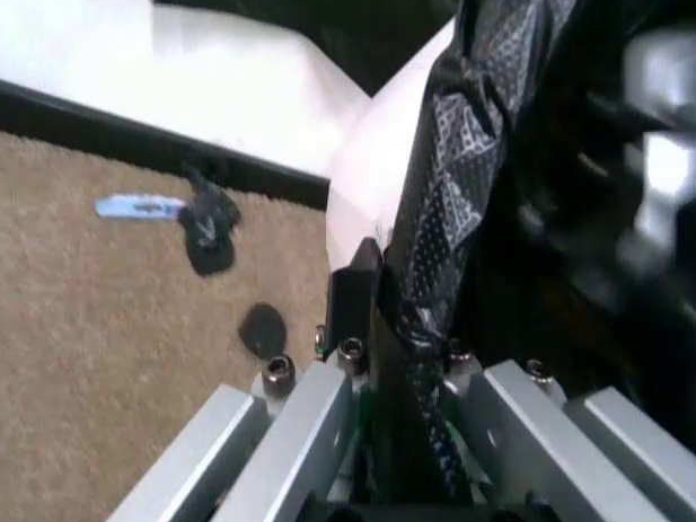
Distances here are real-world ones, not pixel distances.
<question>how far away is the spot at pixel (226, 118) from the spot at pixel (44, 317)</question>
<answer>about 254 mm</answer>
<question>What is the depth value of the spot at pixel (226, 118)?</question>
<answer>about 470 mm</answer>
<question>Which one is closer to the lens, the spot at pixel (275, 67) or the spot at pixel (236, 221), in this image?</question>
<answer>the spot at pixel (275, 67)</answer>
